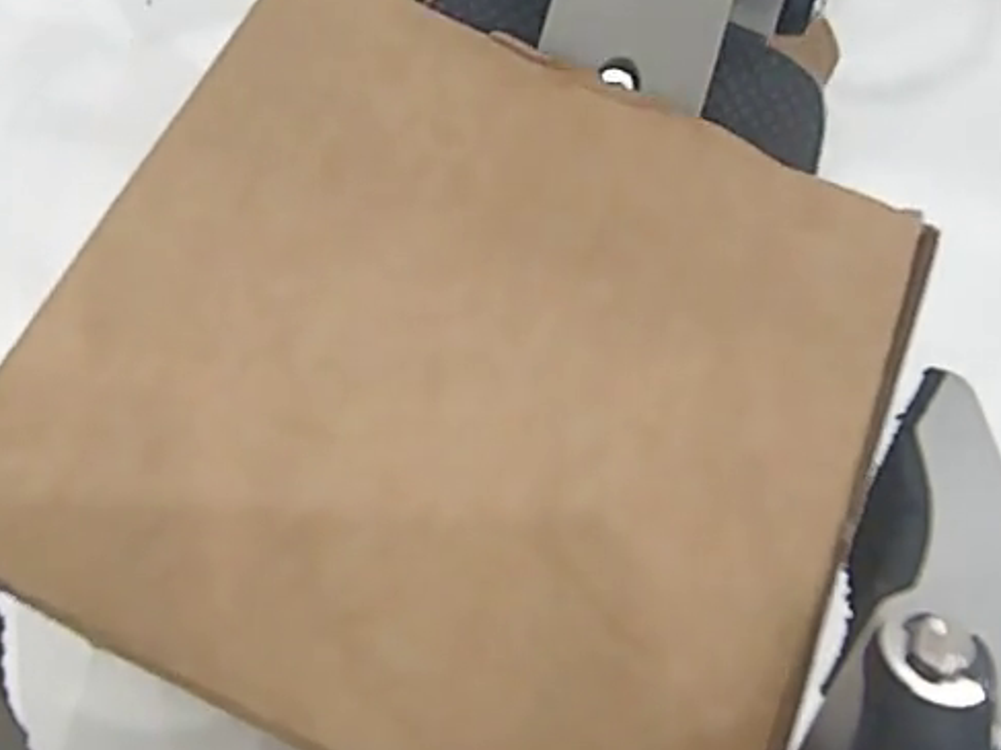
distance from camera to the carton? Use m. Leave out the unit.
0.092

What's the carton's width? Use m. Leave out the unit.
0.080

